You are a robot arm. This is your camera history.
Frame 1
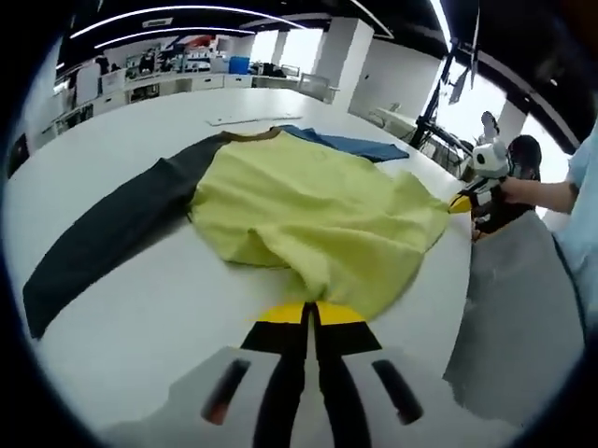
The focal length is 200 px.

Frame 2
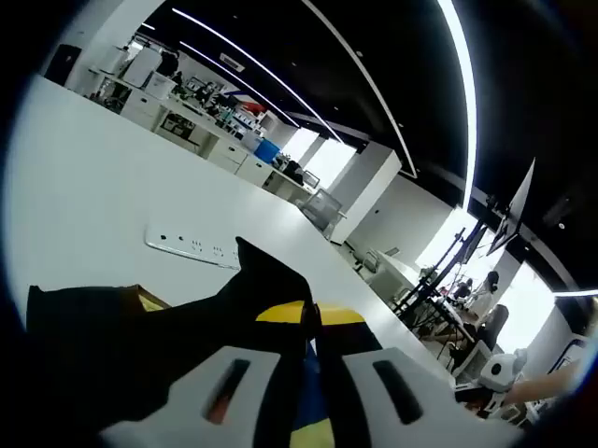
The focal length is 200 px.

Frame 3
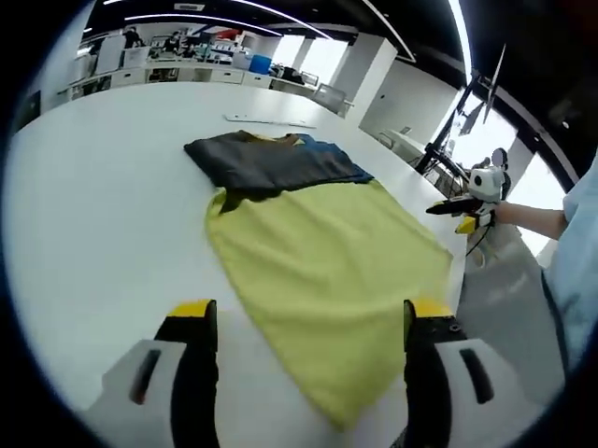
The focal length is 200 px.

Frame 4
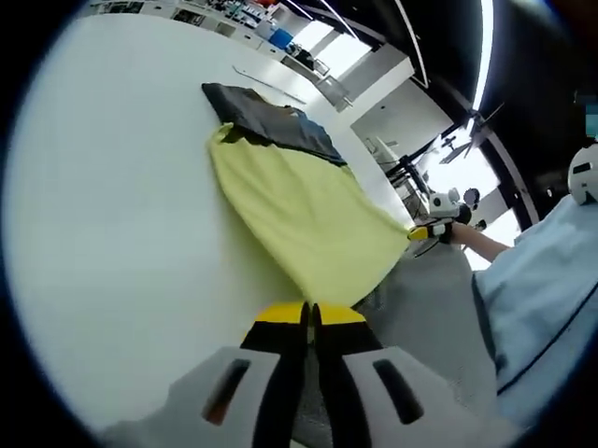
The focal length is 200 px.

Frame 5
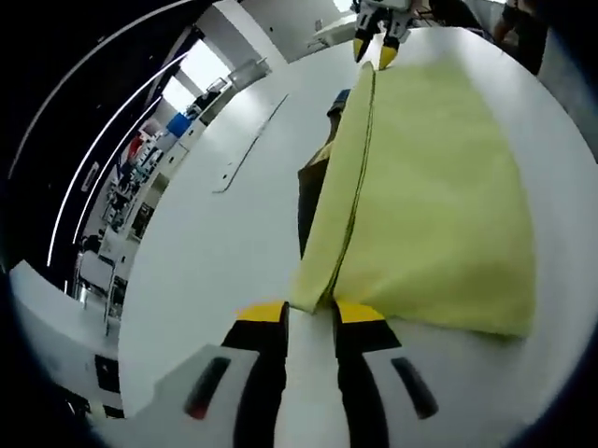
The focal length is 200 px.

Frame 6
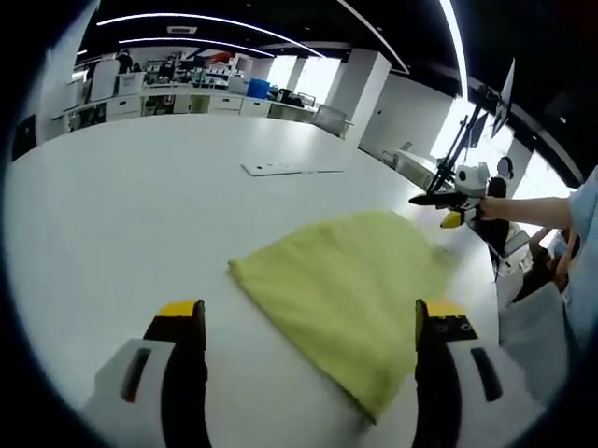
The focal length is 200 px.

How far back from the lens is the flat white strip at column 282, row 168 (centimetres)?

Around 42 centimetres.

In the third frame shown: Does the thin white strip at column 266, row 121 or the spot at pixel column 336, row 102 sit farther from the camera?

The spot at pixel column 336, row 102.

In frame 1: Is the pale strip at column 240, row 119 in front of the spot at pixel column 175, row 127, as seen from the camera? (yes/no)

No.

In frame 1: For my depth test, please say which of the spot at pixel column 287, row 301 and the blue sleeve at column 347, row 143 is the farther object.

The blue sleeve at column 347, row 143.

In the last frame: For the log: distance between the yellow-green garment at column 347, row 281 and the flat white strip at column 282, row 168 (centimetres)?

Around 29 centimetres.

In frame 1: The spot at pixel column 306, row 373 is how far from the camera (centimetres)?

Around 11 centimetres.

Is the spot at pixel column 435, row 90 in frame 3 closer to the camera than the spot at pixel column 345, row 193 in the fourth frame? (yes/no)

No.

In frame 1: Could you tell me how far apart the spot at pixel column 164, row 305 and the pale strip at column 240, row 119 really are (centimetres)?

Around 45 centimetres.

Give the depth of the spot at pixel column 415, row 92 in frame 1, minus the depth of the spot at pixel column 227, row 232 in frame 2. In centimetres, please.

304 centimetres.

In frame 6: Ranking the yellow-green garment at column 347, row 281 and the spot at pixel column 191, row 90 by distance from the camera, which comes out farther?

The spot at pixel column 191, row 90.

